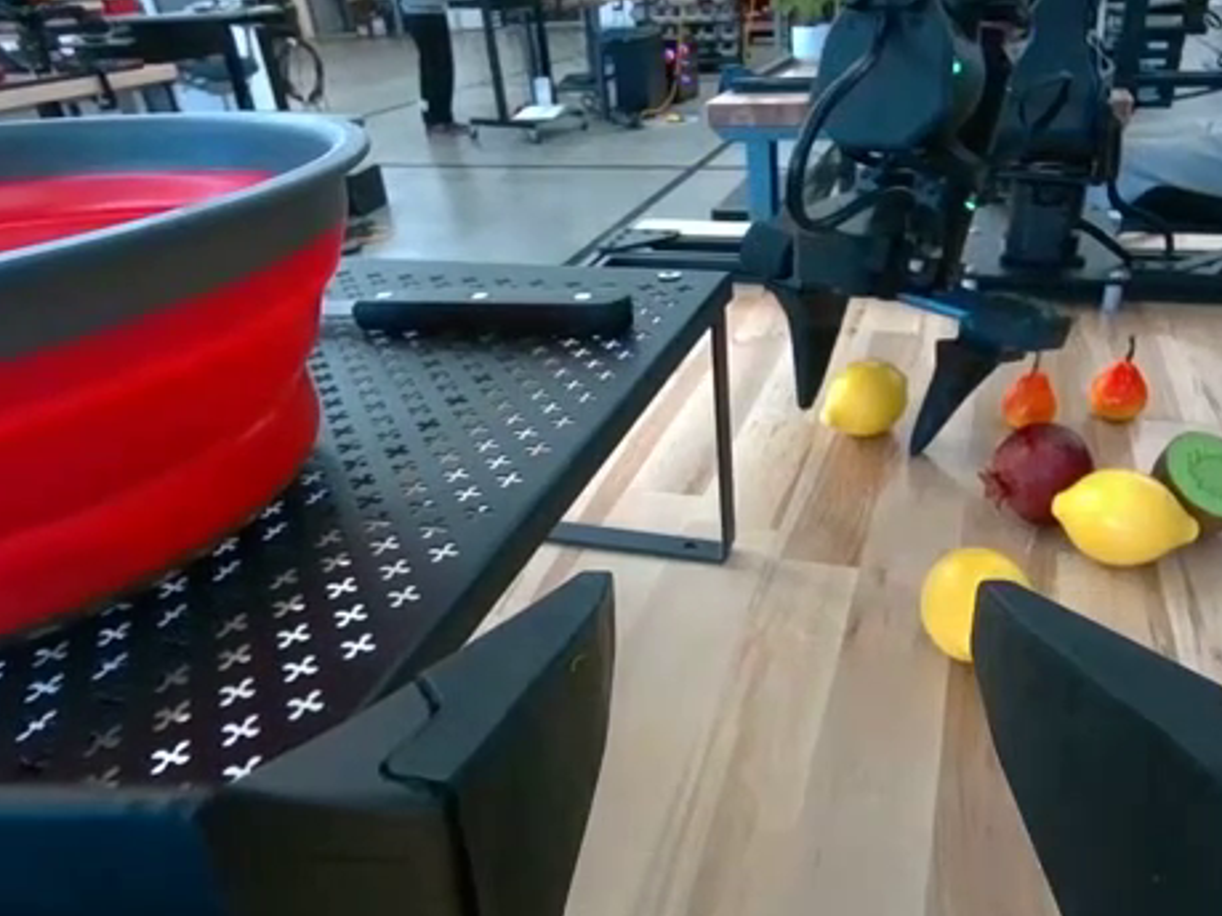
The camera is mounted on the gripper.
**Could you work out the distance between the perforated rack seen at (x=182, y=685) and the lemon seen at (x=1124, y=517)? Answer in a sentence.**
The distance of the perforated rack seen at (x=182, y=685) from the lemon seen at (x=1124, y=517) is about 0.351 m.

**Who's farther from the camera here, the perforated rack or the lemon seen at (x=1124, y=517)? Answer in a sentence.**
Measured from the camera, the farther of the perforated rack and the lemon seen at (x=1124, y=517) is the lemon.

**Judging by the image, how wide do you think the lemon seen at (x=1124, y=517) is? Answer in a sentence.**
Width-wise, the lemon seen at (x=1124, y=517) comes in at 0.046 m.

